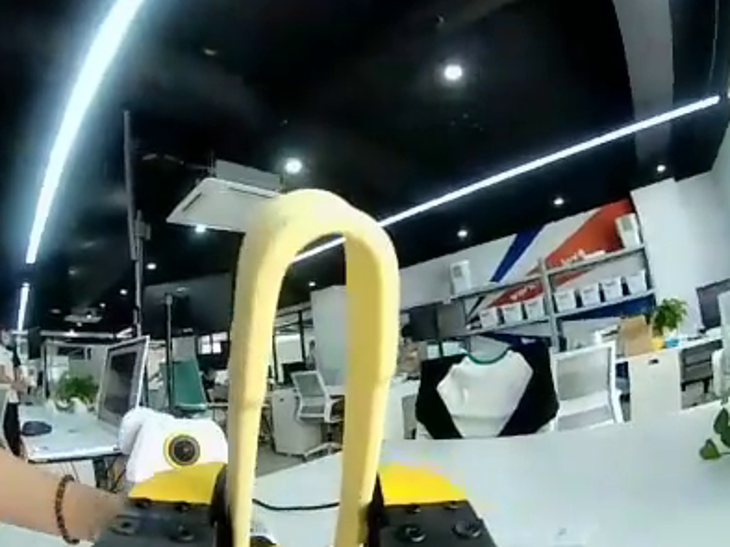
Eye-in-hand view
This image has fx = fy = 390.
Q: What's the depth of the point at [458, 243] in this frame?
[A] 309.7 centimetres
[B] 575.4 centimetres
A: [B] 575.4 centimetres
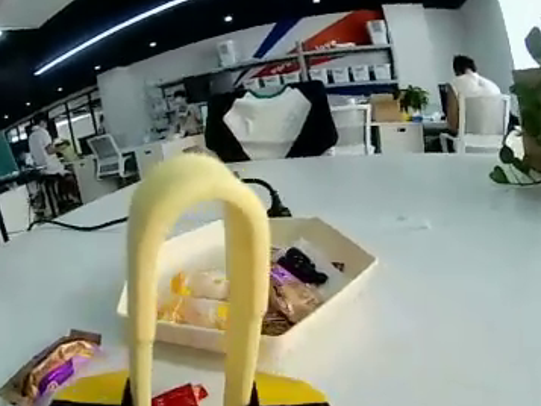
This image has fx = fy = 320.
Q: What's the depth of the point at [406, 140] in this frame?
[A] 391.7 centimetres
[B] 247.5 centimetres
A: [B] 247.5 centimetres
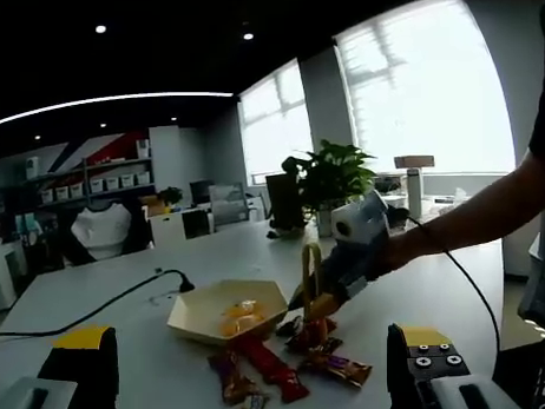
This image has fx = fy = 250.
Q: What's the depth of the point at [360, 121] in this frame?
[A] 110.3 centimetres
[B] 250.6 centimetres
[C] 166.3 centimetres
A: [B] 250.6 centimetres
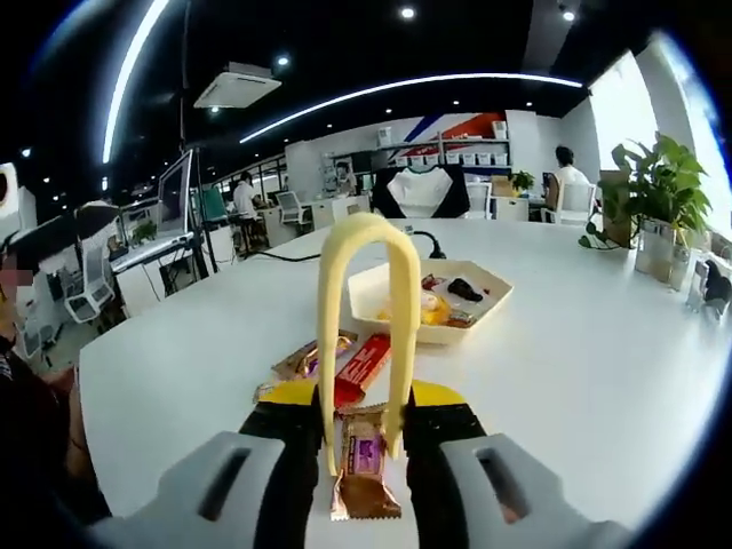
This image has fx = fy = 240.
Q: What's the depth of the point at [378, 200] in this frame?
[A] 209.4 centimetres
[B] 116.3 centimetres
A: [B] 116.3 centimetres
